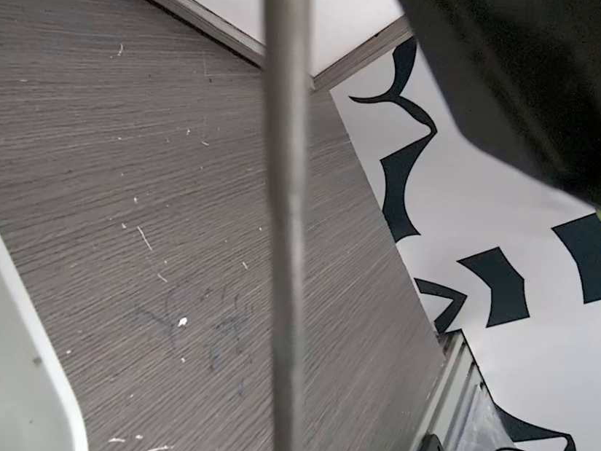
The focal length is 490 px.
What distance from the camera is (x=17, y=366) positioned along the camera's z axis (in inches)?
6.86

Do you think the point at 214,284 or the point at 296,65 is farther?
the point at 214,284

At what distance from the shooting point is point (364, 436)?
1.468ft

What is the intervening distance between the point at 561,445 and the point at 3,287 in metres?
0.76

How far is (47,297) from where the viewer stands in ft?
0.81

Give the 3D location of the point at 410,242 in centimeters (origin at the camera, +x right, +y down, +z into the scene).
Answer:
(15.6, 2.3, 70.8)

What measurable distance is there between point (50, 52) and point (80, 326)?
16.7cm

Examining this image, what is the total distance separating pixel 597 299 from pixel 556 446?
219 millimetres

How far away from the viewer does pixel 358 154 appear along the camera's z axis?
71.4cm

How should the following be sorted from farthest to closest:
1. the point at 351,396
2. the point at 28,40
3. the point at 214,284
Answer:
the point at 351,396 > the point at 214,284 > the point at 28,40

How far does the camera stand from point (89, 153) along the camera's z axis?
303 millimetres

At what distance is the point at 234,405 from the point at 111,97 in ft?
0.72

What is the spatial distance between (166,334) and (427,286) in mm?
490

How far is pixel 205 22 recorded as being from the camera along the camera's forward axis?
423 mm

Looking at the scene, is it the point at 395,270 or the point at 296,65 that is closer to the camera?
the point at 296,65

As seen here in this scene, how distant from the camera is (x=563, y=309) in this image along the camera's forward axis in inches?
25.68

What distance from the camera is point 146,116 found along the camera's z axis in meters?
0.36

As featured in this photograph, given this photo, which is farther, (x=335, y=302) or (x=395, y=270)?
(x=395, y=270)

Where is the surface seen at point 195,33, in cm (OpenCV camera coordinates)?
(-9.7, -16.5, 44.5)

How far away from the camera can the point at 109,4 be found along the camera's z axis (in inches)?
14.33

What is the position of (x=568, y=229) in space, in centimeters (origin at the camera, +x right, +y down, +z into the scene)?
(32.9, 0.4, 62.4)

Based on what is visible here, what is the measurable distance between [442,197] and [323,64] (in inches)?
9.88

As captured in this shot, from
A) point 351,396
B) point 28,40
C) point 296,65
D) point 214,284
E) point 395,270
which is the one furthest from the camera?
point 395,270
